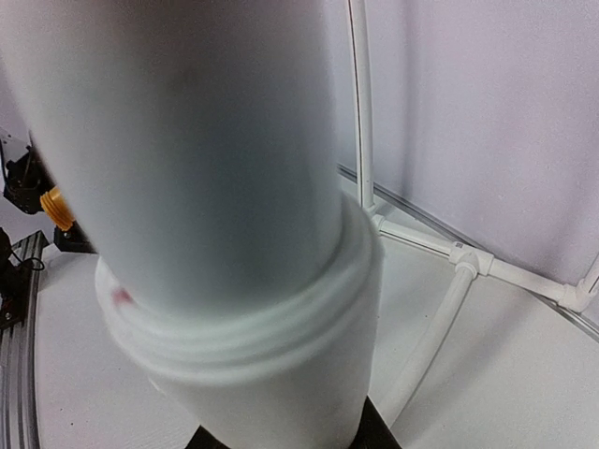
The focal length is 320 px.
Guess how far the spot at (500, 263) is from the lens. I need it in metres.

0.407 metres

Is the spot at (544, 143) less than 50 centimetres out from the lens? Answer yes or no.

yes

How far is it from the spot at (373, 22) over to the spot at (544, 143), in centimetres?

35.5 centimetres

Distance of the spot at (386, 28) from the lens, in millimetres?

473 millimetres

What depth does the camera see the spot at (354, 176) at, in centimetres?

67.8 centimetres

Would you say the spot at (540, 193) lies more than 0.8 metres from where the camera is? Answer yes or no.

no

